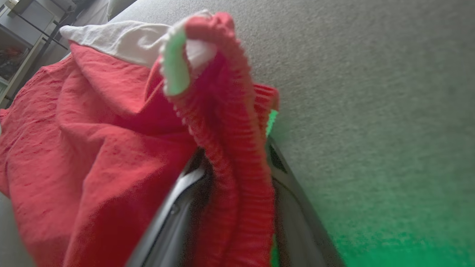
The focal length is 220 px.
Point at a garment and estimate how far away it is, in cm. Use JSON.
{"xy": [91, 146], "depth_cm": 11.6}
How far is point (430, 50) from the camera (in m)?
0.086
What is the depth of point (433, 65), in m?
0.083
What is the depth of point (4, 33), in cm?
172.6
